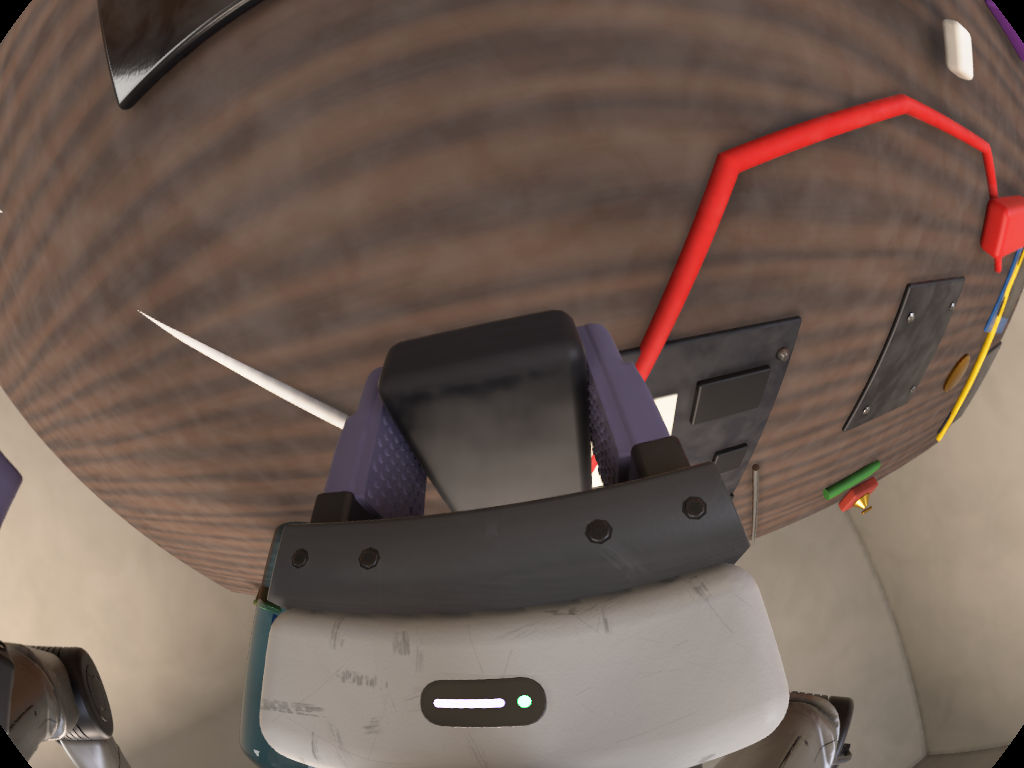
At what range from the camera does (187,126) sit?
141mm

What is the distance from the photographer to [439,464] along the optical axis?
0.12 m

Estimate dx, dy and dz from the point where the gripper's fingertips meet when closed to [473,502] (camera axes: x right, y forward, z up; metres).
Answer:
(-0.008, 0.005, -0.044)

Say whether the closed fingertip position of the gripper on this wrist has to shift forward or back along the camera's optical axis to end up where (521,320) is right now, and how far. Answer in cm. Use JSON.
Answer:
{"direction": "back", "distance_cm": 2.6}

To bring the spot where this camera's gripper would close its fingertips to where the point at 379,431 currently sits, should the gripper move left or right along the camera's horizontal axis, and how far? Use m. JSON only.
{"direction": "left", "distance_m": 0.031}

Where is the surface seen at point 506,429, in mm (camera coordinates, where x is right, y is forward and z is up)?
(-2, 109, -13)

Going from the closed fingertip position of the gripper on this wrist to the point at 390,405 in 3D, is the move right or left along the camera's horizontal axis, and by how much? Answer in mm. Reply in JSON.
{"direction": "left", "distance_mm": 28}

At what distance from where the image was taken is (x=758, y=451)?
1.453 feet

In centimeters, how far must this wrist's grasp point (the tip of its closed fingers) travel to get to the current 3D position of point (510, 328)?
3.3

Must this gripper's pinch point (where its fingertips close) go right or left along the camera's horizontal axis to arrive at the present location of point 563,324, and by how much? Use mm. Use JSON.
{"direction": "right", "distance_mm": 21}

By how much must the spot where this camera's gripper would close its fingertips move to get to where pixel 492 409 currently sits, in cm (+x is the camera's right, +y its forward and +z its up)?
(0.1, -2.8, -0.6)

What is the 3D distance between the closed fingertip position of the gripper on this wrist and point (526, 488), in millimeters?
39

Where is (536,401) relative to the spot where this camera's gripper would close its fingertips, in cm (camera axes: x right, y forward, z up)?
(1.3, -2.9, -0.4)

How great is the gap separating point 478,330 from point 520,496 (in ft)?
0.22

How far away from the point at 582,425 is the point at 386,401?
5.8 centimetres

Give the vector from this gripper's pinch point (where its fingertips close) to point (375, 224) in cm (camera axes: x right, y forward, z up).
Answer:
(-8.5, 8.9, 10.7)

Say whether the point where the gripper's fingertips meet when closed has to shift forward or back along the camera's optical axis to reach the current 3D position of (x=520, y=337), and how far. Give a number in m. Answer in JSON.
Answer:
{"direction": "back", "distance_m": 0.032}

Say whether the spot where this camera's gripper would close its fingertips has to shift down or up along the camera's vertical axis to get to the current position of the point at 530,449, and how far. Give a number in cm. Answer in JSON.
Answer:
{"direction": "down", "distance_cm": 2.0}

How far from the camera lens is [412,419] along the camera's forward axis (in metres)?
0.10

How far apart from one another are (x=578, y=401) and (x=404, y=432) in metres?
0.05
